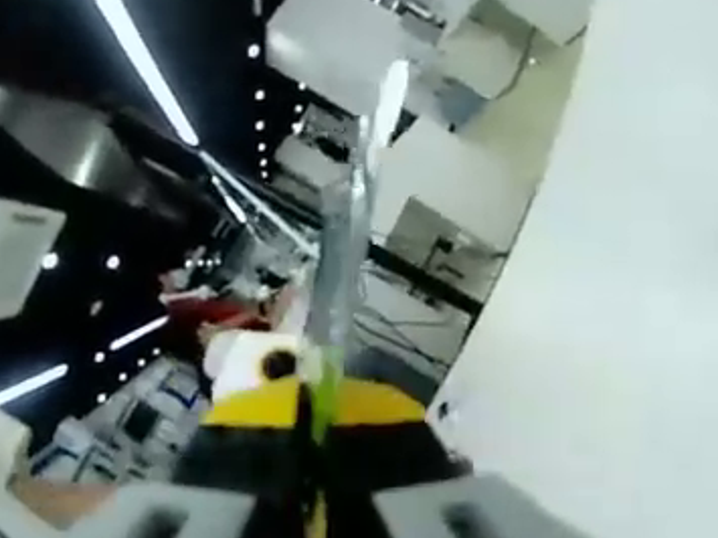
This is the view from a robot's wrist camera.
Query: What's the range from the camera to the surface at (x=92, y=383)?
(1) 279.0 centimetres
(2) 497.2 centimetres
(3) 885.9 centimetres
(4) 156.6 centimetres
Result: 2
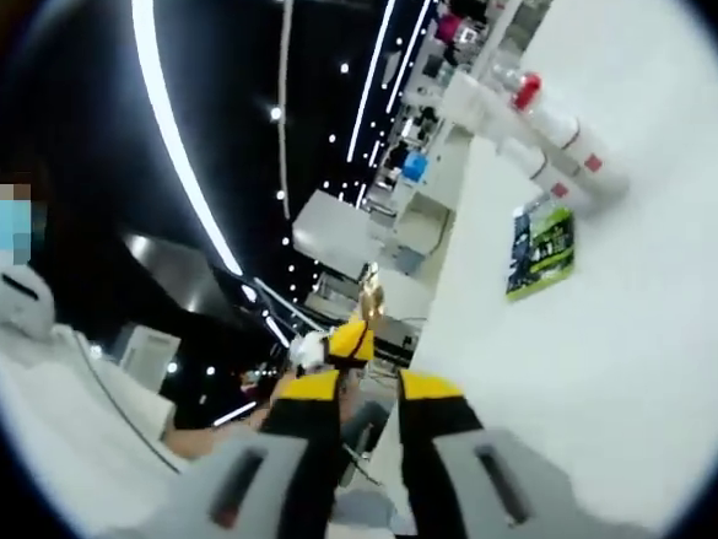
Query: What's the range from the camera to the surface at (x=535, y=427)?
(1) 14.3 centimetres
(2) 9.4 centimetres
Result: 1
